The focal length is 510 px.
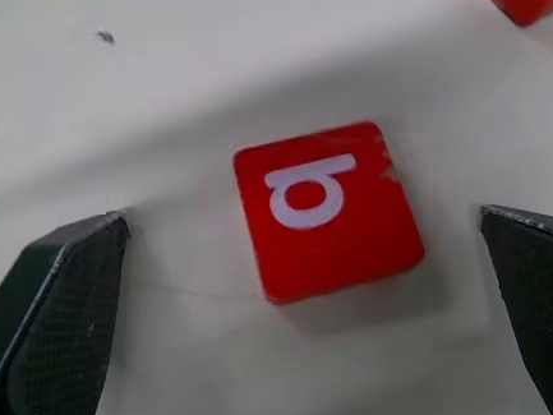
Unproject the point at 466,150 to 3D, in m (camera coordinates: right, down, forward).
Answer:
(0.041, -0.013, 0.110)

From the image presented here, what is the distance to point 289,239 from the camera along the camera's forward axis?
0.096 meters

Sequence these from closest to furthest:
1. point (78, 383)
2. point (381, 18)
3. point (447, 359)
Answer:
point (78, 383)
point (447, 359)
point (381, 18)

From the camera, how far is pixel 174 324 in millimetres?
97

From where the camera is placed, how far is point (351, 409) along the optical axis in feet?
0.304

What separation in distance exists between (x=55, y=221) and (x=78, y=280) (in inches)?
1.26

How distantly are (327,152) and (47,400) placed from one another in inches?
2.60

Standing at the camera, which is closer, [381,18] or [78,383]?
[78,383]

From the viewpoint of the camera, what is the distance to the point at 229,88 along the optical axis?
0.371 feet

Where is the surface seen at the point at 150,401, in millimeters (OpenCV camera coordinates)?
(-23, 35, 92)

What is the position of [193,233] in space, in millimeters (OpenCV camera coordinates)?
(-17, 5, 101)

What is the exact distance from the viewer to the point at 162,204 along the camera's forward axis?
10.3cm

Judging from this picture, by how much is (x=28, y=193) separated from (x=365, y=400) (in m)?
0.079

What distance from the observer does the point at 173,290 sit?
3.90 inches

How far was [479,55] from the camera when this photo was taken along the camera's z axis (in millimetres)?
120

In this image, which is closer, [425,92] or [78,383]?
[78,383]

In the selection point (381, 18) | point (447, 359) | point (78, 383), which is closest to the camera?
point (78, 383)

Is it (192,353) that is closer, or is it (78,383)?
(78,383)

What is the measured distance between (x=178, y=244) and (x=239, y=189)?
1.7cm

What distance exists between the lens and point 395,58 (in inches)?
4.68

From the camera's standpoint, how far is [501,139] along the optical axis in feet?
0.367

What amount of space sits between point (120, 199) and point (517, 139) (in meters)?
0.087
